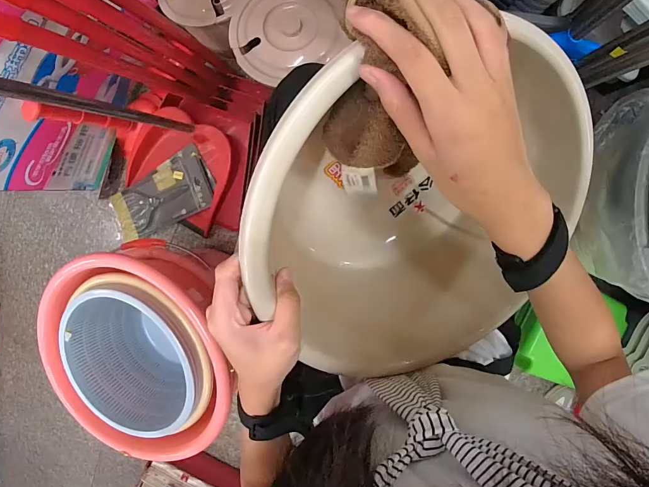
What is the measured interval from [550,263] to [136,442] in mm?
617

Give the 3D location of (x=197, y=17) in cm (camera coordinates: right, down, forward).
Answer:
(-23.2, -41.4, 59.8)

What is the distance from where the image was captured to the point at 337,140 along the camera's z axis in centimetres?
26.5

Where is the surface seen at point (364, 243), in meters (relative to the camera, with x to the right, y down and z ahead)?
(0.045, 0.000, 0.431)

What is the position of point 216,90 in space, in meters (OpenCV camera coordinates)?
(-0.237, -0.336, 0.786)

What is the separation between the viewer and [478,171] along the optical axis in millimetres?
193

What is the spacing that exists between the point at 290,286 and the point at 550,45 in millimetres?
269

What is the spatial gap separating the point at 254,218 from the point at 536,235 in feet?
0.58

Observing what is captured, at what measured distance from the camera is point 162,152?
83.0cm

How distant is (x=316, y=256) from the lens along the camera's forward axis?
0.42m

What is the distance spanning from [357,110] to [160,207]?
73.3 centimetres

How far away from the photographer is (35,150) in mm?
558

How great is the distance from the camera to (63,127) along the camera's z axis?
23.35 inches

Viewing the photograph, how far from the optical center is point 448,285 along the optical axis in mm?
441

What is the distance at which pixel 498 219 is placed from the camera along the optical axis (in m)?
0.21

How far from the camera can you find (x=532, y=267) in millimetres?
230
